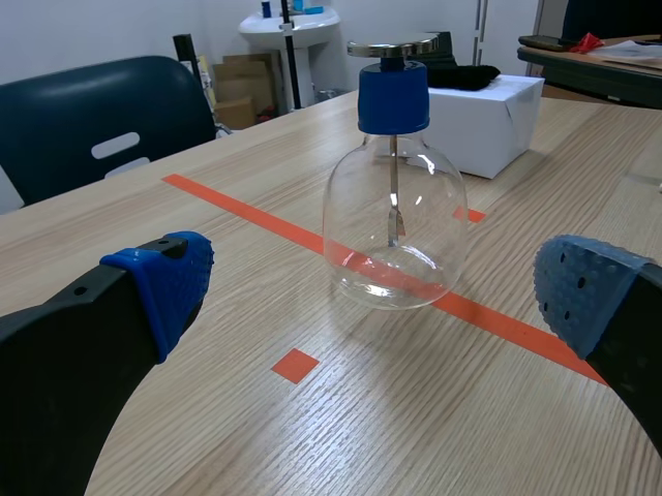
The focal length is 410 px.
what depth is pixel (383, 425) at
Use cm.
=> 20 cm
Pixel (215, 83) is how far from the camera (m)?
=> 2.31 m
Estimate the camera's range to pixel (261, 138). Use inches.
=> 22 in
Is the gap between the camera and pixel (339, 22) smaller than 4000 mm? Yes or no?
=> yes
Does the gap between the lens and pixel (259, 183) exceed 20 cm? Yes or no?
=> yes
